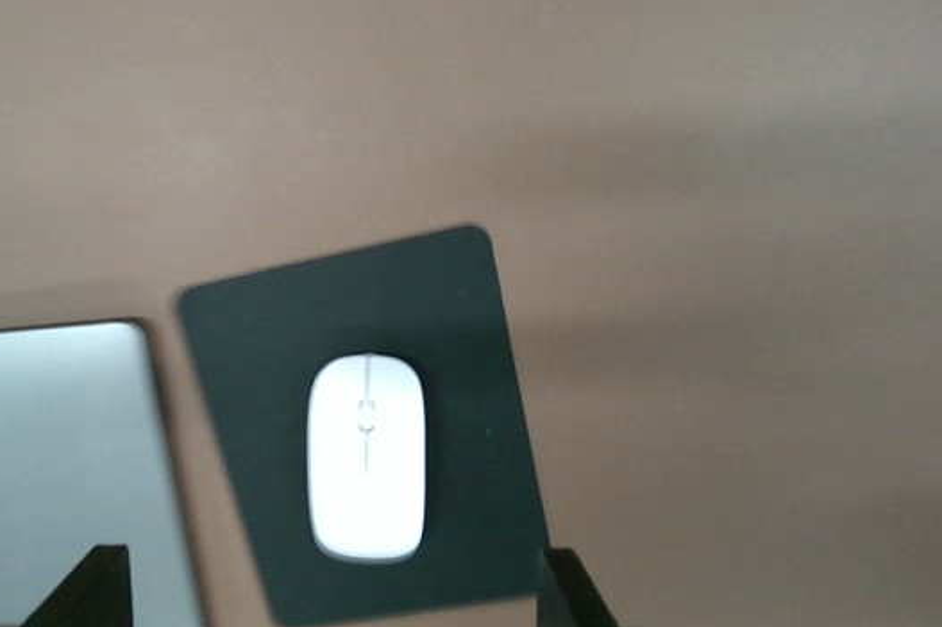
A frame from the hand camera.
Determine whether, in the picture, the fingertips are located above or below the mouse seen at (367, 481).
below
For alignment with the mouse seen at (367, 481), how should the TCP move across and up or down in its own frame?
5 millimetres right and 33 millimetres down
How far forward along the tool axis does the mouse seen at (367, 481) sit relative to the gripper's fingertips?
179 millimetres
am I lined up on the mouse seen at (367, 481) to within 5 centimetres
yep
